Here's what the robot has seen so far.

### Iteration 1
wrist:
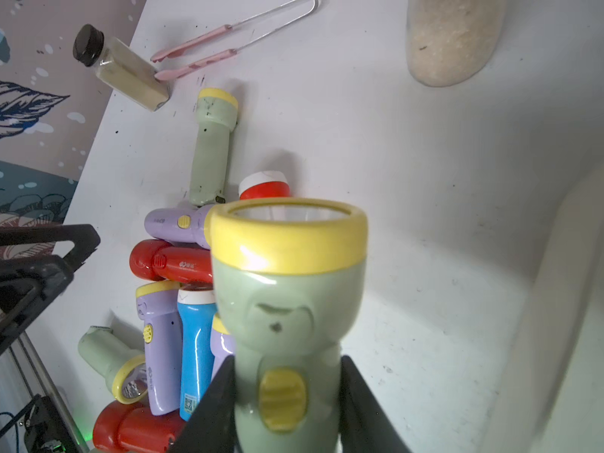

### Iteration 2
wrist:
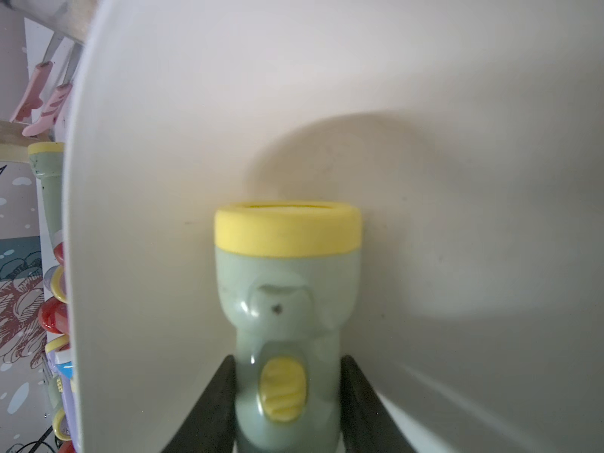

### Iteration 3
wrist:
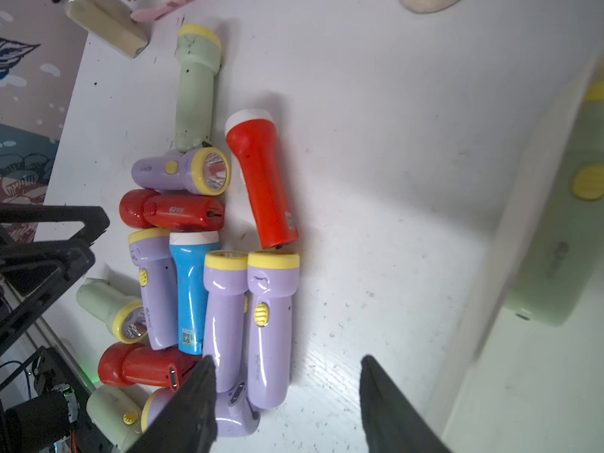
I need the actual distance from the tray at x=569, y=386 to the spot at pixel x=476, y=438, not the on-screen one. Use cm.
6.4
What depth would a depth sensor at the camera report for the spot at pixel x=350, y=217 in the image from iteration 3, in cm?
22.5
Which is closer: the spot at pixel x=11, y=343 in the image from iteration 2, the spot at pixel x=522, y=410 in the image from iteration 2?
spot at pixel x=522, y=410 in the image from iteration 2
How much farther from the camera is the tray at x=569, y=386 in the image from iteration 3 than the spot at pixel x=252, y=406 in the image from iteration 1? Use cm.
9.4
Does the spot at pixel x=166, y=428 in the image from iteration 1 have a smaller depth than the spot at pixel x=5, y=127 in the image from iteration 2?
Yes.
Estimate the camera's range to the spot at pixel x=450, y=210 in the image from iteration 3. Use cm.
19.7
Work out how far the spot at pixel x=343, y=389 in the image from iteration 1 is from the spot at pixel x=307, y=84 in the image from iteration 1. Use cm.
26.7
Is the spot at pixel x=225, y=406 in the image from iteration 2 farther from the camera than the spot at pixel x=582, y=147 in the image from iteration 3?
No.
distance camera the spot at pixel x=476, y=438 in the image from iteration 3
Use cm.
18.1
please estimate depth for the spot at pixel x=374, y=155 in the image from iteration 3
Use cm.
22.0
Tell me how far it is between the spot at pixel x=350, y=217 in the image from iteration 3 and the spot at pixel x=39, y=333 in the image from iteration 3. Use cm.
56.3
